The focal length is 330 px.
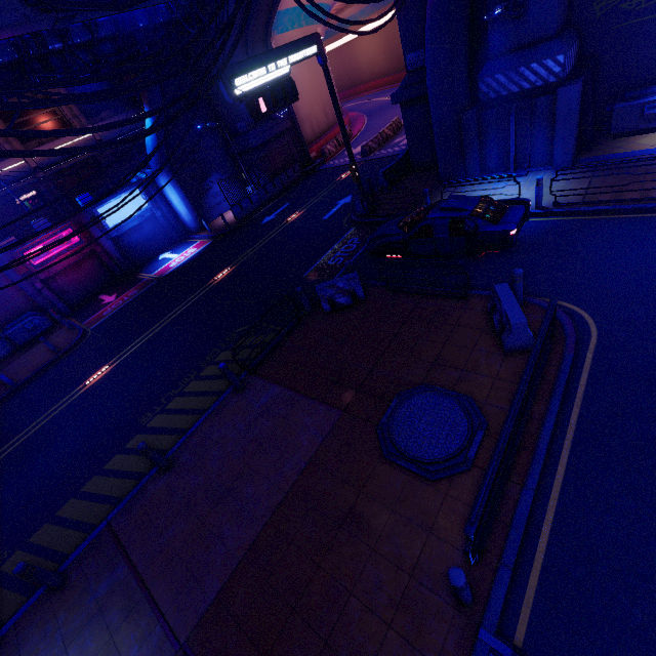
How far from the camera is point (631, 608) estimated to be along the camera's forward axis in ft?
13.8

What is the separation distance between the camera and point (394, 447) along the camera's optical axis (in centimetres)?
668

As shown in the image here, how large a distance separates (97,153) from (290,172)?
51.5ft

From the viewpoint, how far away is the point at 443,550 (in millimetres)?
5195

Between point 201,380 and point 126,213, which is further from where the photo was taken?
point 126,213

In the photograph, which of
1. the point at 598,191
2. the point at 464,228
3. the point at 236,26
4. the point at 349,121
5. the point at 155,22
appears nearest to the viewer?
the point at 464,228

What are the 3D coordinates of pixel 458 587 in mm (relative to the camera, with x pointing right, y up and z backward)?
(1597, -3175, -4008)

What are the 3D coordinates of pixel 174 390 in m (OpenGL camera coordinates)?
(-5.32, -2.15, -11.39)

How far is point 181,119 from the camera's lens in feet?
78.4

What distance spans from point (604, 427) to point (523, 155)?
12.1 m

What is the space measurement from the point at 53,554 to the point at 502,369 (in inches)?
455

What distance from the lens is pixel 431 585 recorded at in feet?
16.2

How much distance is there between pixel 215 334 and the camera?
522 inches

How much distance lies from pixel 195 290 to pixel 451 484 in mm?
15669

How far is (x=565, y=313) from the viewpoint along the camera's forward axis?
8000 millimetres

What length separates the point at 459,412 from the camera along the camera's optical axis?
22.0 ft

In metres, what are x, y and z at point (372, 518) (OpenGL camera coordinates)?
(0.80, -3.43, -5.92)

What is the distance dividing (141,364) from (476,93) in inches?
746

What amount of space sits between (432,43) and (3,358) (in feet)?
91.5

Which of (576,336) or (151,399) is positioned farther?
(151,399)

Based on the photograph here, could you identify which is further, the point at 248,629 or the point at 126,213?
the point at 126,213

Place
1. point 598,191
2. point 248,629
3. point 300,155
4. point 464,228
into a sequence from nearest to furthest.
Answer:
point 248,629, point 464,228, point 598,191, point 300,155

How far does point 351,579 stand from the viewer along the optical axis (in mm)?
5344
